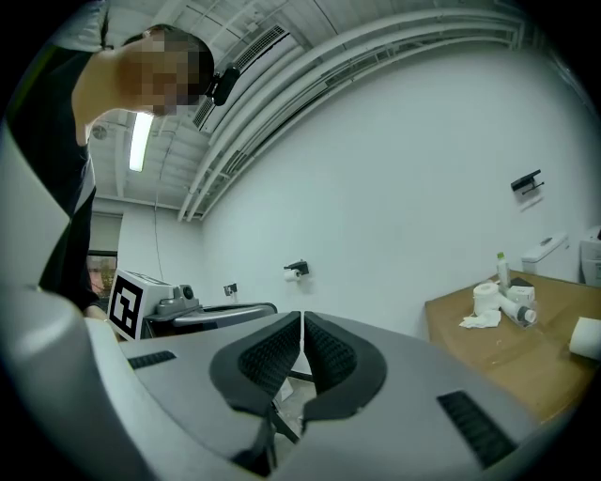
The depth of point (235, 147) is 52 in.
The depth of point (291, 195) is 48 in.
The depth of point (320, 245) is 41 in.
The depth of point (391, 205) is 30 in.
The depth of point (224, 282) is 72 in.
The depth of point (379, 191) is 32 in.
